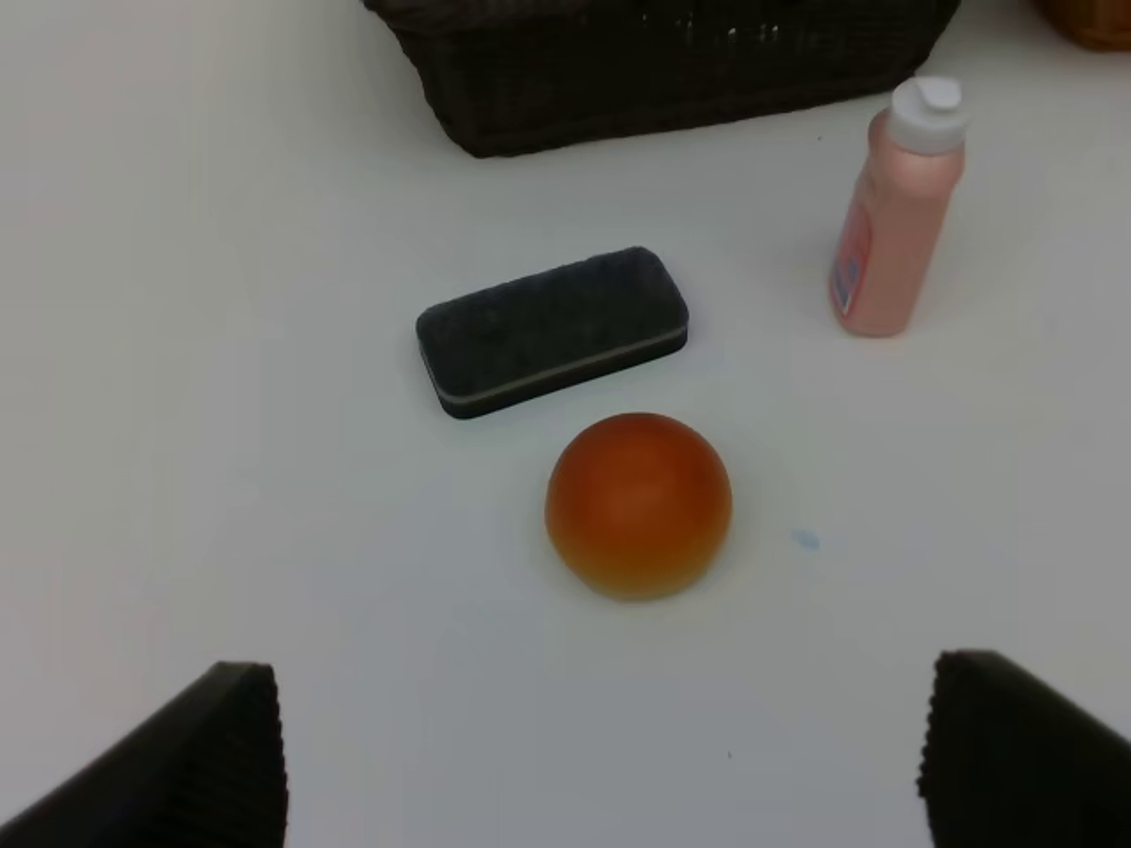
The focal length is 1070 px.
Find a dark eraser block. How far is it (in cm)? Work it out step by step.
Pixel: (513, 343)
Opposite edges: (427, 370), (678, 289)
Span in the image = √((678 - 427)² + (370 - 289)²) = 264 px
Actual span ≈ 11.4 cm
Depth = focal length × actual span / span in the image = 1070 × 11.4 / 264 = 46.2 cm
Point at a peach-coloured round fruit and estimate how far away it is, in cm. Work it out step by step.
Pixel: (638, 499)
Opposite edges: (546, 506), (730, 506)
Span in the image = 730 - 546 = 184 px
Actual span ≈ 6.7 cm
Depth = focal length × actual span / span in the image = 1070 × 6.7 / 184 = 39.0 cm
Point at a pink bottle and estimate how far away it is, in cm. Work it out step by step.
Pixel: (916, 140)
Opposite edges: (855, 194), (942, 217)
Span in the image = √((942 - 855)² + (217 - 194)²) = 90 px
Actual span ≈ 3.4 cm
Depth = focal length × actual span / span in the image = 1070 × 3.4 / 90 = 40.4 cm
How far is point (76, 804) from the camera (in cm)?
8.9
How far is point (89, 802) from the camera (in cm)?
8.9
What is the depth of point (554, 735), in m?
0.37
